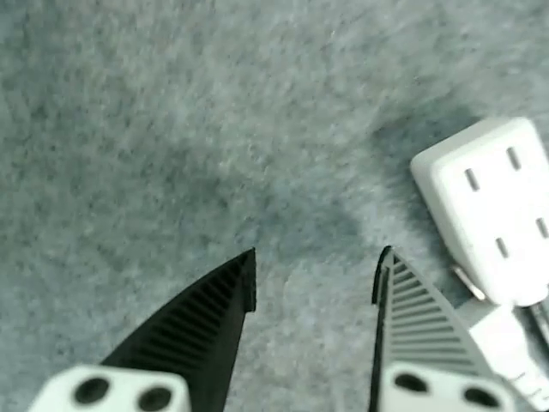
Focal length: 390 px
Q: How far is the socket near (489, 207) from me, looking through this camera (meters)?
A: about 0.103 m
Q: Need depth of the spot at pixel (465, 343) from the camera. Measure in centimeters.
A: about 8.5 cm
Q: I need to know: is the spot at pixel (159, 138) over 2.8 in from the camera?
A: yes
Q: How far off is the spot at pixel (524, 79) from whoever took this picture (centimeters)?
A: about 11.2 cm
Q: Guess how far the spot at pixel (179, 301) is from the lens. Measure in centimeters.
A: about 10.2 cm
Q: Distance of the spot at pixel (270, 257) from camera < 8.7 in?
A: yes
